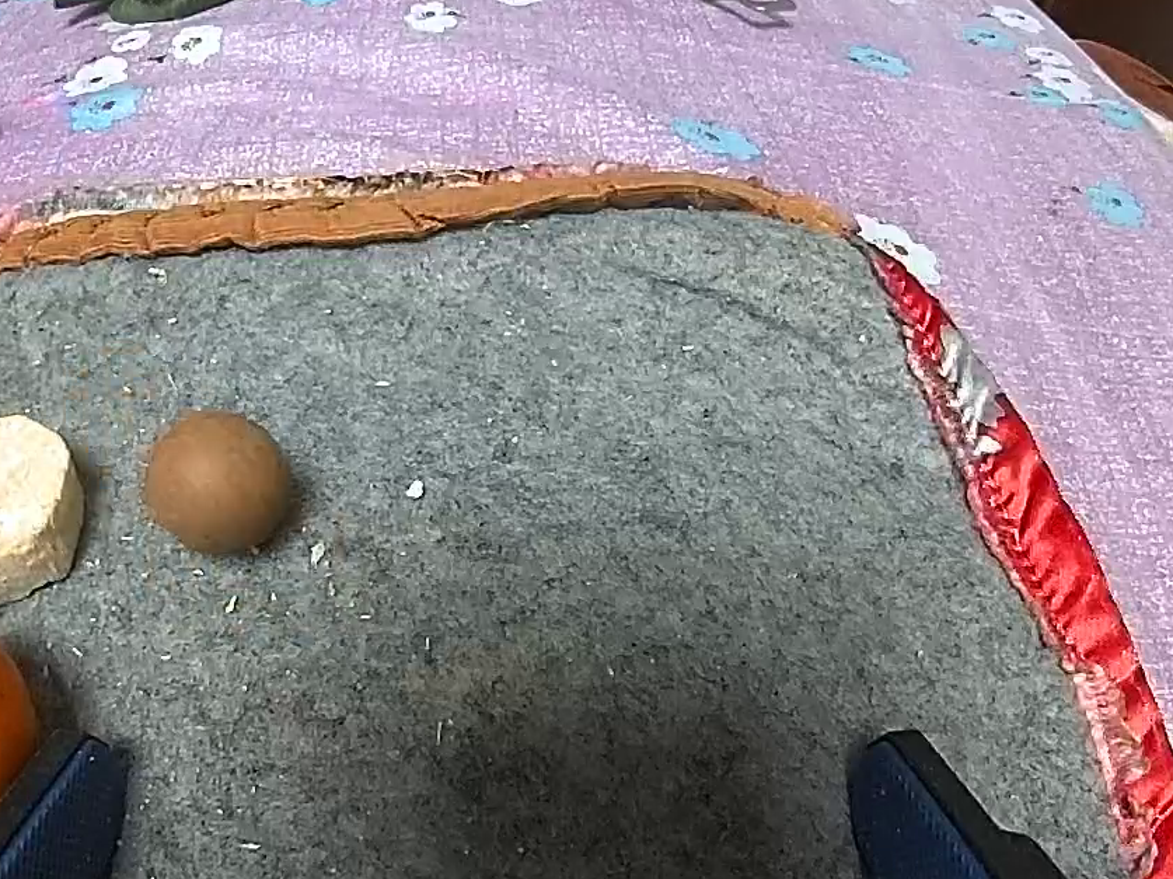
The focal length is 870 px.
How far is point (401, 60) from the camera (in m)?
0.227
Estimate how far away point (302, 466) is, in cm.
13.7
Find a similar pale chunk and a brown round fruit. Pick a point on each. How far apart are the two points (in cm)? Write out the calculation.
Similar pale chunk: pixel (6, 485), depth ~ 11.9 cm
Brown round fruit: pixel (216, 480), depth ~ 11.6 cm
Offset in the image plane ~ 3.6 cm
Depth offset = 11.9 - 11.6 = 0.3 cm
Total distance = sqrt(offset in the image plane**2 + depth offset**2) = sqrt(3.6**2 + 0.3**2) = 3.6 cm
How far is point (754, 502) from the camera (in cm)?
13.0
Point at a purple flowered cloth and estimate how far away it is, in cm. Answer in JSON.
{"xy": [442, 24], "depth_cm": 24.5}
